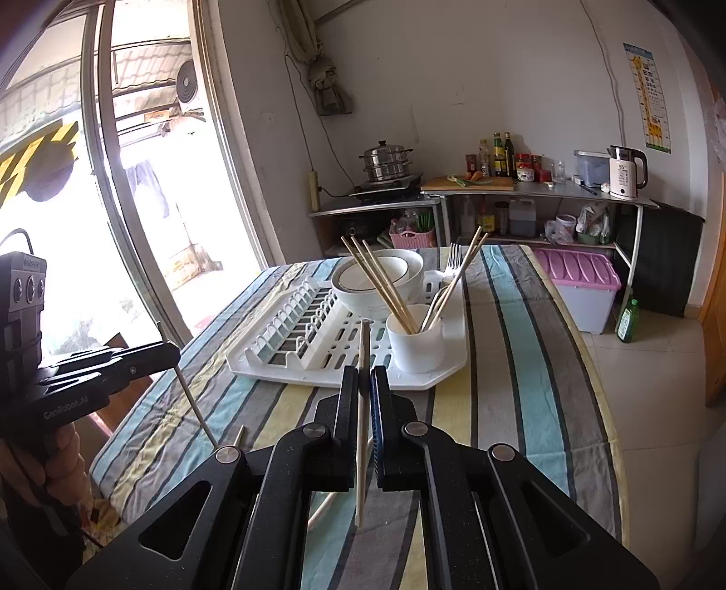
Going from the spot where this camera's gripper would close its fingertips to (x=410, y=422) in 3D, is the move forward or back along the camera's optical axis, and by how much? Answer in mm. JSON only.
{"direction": "back", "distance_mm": 48}

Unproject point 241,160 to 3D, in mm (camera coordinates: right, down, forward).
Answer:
(-583, -703, 1147)

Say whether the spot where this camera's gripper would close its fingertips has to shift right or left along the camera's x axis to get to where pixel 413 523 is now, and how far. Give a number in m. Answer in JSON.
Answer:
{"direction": "right", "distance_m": 0.045}

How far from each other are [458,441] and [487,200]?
57.31 inches

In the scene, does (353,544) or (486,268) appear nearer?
(353,544)

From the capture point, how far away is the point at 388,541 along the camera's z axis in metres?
0.177

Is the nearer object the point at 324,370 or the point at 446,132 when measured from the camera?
the point at 324,370

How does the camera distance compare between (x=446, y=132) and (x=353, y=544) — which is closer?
(x=353, y=544)

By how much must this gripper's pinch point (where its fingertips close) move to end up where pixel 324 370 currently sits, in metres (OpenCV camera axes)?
(-0.052, 0.055, 0.251)

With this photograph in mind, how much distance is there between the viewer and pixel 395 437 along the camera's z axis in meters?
0.078

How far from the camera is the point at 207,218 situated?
9.170 ft

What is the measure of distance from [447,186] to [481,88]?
727mm

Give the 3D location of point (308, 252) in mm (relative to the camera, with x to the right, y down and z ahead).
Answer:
(-296, -296, 1551)

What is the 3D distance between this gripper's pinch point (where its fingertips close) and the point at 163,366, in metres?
0.136

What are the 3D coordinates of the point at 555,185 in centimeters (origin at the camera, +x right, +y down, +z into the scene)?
(94.6, -58.0, 102.3)

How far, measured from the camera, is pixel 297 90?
4.083 feet

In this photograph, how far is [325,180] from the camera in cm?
156.1

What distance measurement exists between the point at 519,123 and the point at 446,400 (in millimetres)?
1569

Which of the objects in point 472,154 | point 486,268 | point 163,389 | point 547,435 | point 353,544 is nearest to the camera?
point 353,544

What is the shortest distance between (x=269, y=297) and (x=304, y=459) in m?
0.613

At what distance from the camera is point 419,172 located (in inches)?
58.48

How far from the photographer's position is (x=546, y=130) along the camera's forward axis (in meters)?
1.047

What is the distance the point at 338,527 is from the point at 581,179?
1.639 m

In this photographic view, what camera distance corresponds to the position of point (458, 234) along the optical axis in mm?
1485

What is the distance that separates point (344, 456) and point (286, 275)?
0.701 metres

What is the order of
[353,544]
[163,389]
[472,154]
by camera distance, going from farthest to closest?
[472,154] > [163,389] > [353,544]

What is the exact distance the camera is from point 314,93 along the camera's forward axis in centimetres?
138.3
